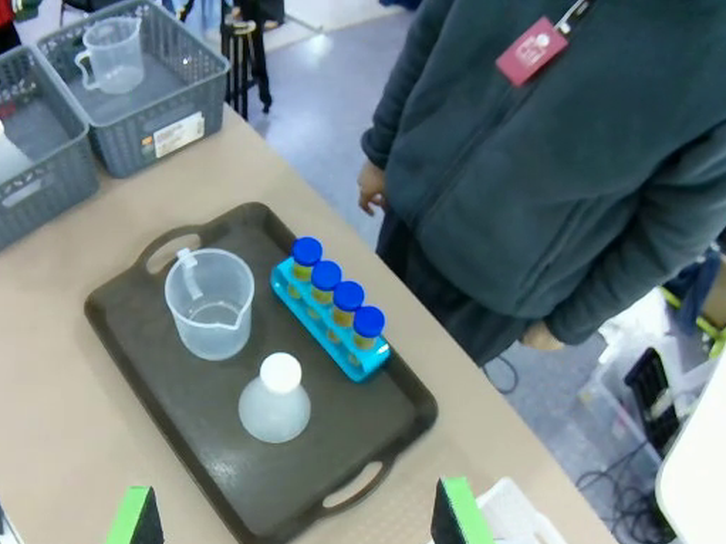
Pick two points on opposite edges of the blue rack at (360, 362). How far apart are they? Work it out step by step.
Real span ≈ 17.6 cm
Opposite edges: (275, 267), (377, 369)
Span in the image = √((377 - 275)² + (369 - 267)²) = 144 px
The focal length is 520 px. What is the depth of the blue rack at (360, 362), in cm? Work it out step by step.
Distance = focal length × real span / span in the image = 520 × 17.6 / 144 = 63.6 cm
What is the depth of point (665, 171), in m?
0.41
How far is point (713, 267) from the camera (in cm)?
151.0
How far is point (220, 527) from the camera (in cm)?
56.1
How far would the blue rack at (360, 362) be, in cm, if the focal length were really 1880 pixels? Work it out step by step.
Distance = focal length × real span / span in the image = 1880 × 17.6 / 144 = 229.8 cm
